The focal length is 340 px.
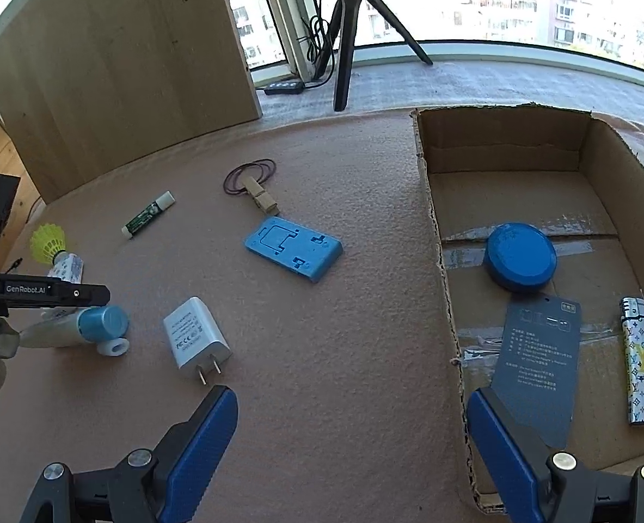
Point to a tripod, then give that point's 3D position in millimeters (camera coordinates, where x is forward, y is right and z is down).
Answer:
(349, 31), at (338, 26, -282)

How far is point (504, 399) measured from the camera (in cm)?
14.9

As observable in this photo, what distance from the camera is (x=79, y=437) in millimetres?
205

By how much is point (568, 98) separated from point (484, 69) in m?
0.13

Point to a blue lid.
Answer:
[521,257]

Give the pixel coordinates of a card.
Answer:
(540, 357)

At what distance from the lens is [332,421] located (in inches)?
6.88

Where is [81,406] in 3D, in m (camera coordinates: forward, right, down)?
(0.223, -0.220, 0.120)

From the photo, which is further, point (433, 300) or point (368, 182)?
point (368, 182)

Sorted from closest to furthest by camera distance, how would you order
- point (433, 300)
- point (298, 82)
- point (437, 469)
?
1. point (437, 469)
2. point (433, 300)
3. point (298, 82)

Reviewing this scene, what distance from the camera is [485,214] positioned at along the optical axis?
0.750 ft

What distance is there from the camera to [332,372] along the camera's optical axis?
0.19m

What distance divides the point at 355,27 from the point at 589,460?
1.530 ft

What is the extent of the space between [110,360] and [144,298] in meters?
0.07

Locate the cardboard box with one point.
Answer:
[445, 270]

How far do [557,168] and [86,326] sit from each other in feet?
1.36

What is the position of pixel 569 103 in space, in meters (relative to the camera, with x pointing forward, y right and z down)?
(0.321, 0.318, -0.225)

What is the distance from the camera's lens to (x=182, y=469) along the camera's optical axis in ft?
0.22

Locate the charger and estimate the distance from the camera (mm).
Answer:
(197,339), 204 mm

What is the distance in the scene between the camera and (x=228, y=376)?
208 millimetres

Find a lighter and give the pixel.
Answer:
(638, 360)

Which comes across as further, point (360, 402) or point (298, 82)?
point (298, 82)

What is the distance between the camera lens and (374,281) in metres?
0.22
